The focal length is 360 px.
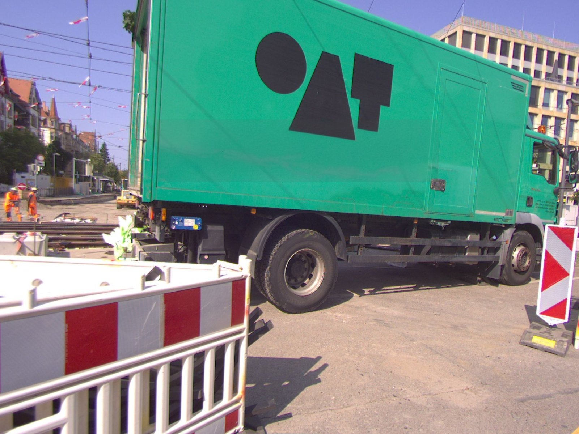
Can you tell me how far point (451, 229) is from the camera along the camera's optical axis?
18.7ft

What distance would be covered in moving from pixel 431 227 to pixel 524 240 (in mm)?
1409

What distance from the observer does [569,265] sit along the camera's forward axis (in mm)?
4080

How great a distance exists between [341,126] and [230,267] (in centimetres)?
314

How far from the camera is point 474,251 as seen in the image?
20.3 ft

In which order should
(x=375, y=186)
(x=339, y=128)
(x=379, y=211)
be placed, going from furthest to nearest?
(x=379, y=211) > (x=375, y=186) > (x=339, y=128)

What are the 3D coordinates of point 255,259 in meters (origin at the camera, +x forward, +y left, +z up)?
(4.43, 0.43, -0.51)

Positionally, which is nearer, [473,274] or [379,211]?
[379,211]

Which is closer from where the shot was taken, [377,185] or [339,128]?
[339,128]

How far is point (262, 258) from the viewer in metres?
4.31

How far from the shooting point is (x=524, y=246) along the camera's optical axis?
14.4 ft

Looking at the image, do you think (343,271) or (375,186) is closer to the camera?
(375,186)

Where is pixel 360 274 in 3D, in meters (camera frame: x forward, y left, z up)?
(6.18, -1.23, -0.96)

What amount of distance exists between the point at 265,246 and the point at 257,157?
1.03 meters

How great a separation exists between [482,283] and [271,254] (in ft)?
13.0

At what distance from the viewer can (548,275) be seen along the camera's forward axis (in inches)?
164

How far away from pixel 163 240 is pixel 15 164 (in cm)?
6142

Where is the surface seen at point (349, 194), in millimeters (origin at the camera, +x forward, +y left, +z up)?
(4707, -782, 292)

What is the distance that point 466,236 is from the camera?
613 centimetres

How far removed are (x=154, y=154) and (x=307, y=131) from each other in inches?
71.9

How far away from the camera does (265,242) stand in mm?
4315

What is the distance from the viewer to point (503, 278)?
644 centimetres

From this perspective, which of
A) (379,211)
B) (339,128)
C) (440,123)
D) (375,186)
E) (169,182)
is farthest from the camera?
(379,211)
